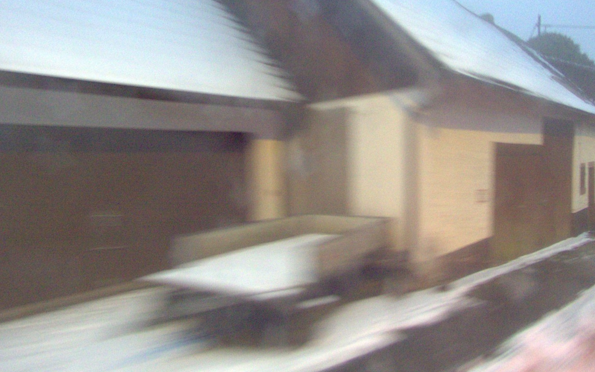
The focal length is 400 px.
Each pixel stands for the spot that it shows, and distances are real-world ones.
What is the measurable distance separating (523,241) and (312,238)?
509 centimetres

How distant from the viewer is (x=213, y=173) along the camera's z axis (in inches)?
267

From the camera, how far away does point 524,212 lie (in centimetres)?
826

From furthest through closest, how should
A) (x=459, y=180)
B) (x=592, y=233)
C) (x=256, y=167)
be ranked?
(x=592, y=233) > (x=256, y=167) > (x=459, y=180)

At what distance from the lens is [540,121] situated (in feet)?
28.7

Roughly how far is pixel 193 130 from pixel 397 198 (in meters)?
3.32

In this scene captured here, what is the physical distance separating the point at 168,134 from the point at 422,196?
386 cm

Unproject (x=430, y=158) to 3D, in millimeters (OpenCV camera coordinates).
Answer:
(1836, -364, 5501)

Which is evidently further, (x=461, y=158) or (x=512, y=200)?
(x=512, y=200)

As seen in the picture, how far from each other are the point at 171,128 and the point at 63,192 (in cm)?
169

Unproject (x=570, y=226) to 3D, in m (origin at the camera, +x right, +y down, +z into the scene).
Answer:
(7.82, 1.12, 11.20)

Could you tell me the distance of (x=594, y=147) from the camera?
13047 millimetres

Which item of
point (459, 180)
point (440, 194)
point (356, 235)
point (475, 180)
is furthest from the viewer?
point (475, 180)

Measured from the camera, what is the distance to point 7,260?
492 centimetres

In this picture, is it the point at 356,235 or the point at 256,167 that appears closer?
the point at 356,235

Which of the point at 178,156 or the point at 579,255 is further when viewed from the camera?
the point at 579,255

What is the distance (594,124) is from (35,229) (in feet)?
51.2

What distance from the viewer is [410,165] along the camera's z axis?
18.5ft

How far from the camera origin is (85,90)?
5184mm

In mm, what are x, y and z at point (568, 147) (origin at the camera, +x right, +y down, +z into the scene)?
(7505, -1009, 10835)

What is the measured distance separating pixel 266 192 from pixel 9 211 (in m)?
3.70

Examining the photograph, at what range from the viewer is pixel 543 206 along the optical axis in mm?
9127

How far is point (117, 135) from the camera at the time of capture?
5.69 m
